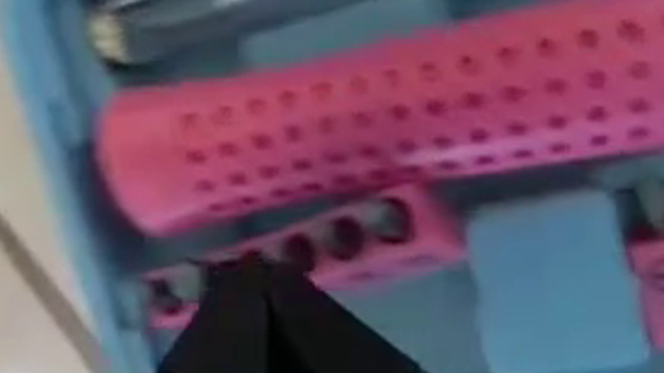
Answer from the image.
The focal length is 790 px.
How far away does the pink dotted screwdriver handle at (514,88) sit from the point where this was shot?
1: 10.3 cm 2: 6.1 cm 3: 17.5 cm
1
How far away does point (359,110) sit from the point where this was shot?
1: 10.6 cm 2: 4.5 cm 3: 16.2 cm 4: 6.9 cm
1
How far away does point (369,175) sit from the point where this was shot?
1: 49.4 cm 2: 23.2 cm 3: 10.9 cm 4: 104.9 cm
3
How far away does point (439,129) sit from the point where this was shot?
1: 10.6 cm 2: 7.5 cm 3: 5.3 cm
1
